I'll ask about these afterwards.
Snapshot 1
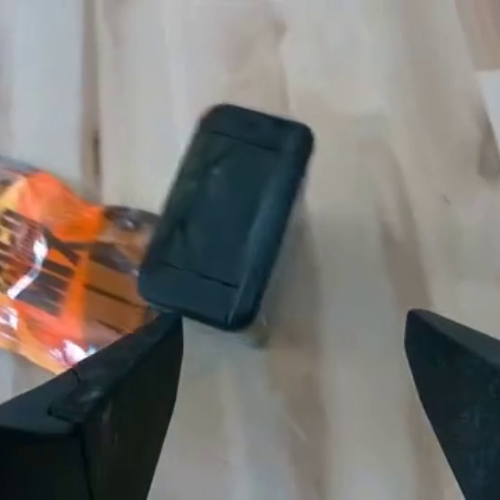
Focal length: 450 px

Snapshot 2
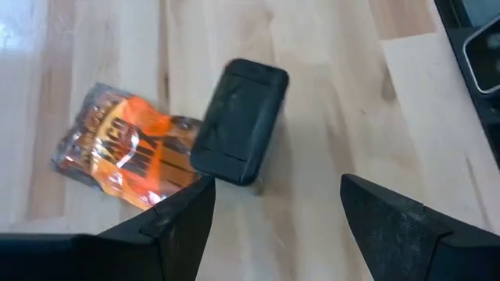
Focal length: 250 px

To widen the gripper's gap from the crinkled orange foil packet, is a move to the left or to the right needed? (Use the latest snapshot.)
right
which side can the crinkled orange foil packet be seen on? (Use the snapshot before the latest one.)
left
